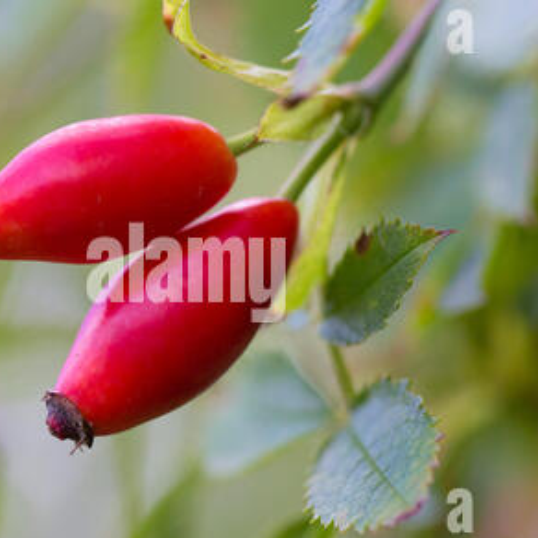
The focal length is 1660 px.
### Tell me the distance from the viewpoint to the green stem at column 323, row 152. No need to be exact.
The camera is 14 cm from the green stem at column 323, row 152.

